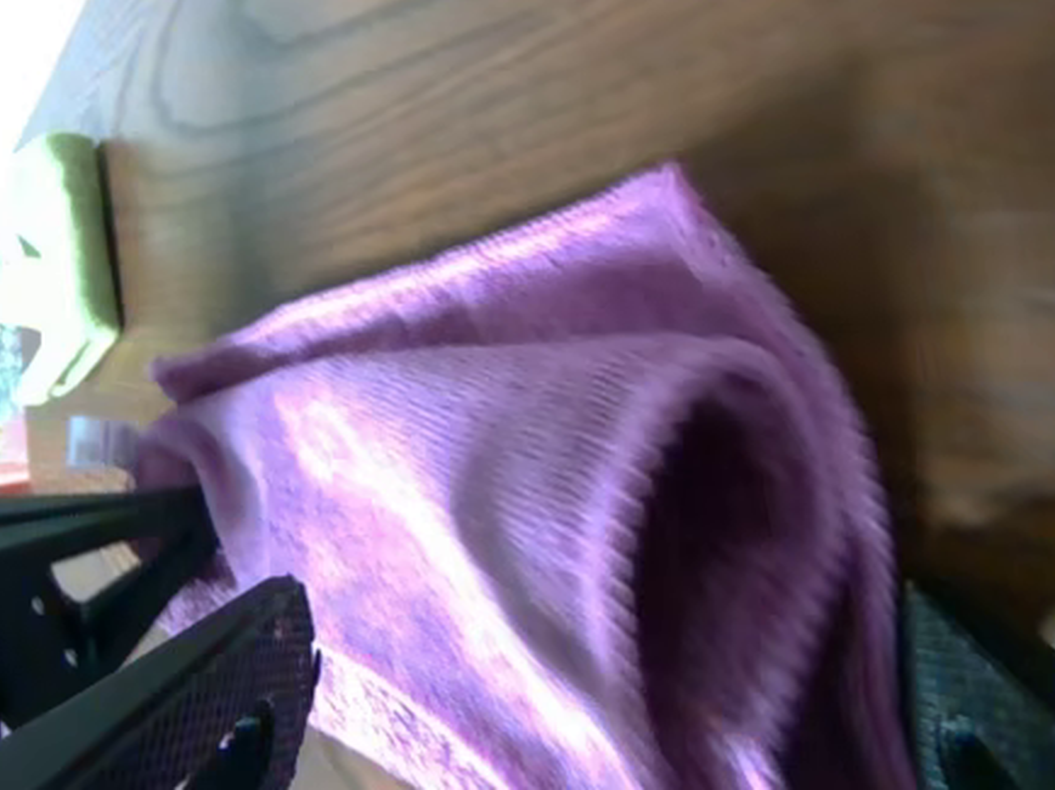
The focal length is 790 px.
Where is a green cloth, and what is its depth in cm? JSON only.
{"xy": [30, 266], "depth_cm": 47.0}
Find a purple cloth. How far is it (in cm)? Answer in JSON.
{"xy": [521, 438], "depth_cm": 11.3}
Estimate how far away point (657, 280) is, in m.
0.120
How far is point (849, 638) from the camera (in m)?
0.094
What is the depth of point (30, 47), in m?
0.620
